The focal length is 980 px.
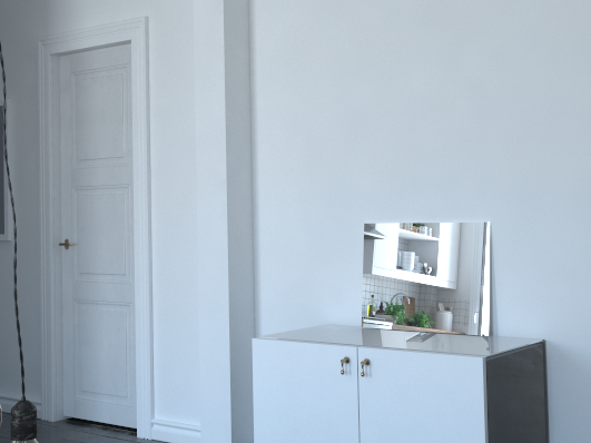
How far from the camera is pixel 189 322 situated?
18.4ft

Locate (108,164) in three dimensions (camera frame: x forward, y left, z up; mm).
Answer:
(6139, 1159, 360)

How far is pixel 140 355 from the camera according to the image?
5848 millimetres

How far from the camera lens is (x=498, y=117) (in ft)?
14.2

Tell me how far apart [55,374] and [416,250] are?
9.49ft

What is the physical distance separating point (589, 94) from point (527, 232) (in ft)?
2.15

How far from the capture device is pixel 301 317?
509 cm

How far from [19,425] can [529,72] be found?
329cm

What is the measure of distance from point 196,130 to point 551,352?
2.21 metres

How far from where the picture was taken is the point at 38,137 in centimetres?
645

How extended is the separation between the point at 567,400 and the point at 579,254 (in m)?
0.62

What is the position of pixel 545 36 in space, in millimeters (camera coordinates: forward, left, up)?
(4170, -1086, 803)

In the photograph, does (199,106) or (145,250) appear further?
(145,250)

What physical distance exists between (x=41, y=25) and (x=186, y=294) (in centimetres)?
216

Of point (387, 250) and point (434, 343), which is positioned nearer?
point (387, 250)

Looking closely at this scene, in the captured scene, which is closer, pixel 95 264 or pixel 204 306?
pixel 204 306

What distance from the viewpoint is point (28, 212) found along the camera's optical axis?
21.6 ft

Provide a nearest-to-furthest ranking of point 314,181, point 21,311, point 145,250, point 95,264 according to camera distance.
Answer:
1. point 314,181
2. point 145,250
3. point 95,264
4. point 21,311

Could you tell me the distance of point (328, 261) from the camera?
4.97 meters

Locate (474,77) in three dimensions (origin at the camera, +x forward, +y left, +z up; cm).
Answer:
(440, -82, 66)

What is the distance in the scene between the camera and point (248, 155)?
17.3 ft

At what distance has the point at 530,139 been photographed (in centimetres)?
423

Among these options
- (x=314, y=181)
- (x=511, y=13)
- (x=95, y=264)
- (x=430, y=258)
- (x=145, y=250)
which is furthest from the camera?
(x=95, y=264)
